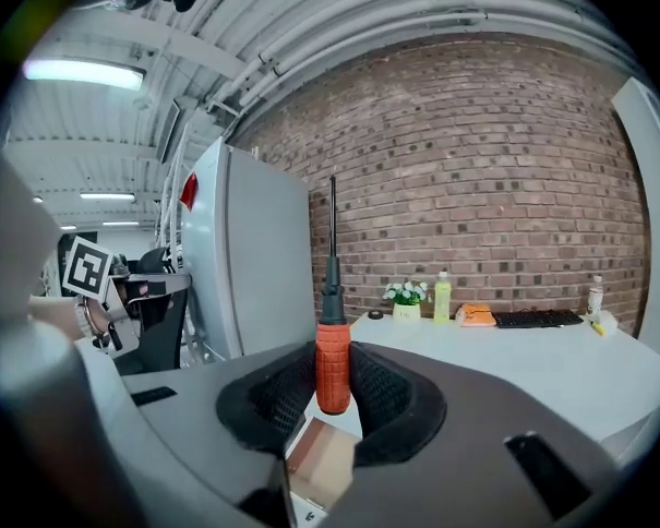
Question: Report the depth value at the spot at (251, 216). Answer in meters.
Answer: 0.595 m

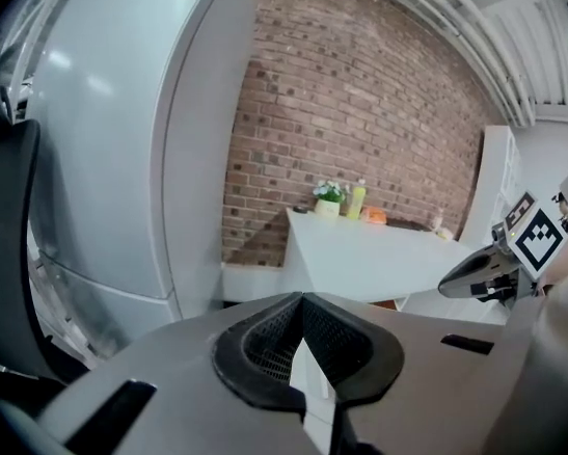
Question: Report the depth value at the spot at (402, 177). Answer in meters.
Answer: 0.808 m

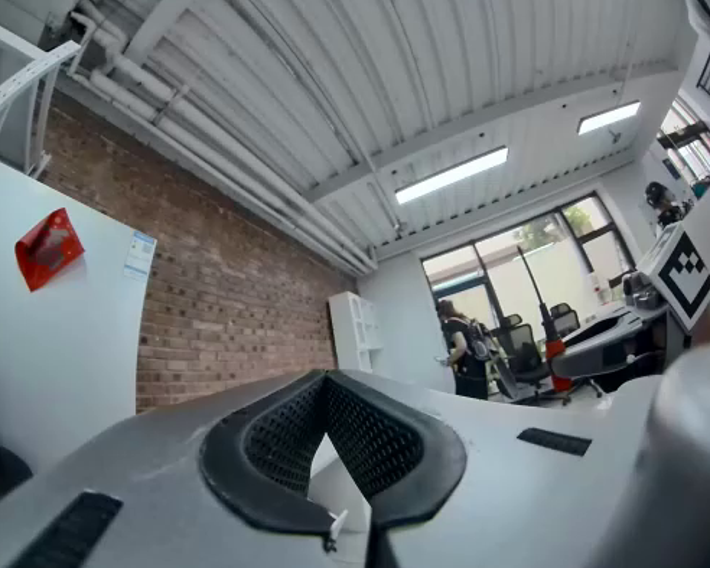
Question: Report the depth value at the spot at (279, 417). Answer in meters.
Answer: 0.074 m

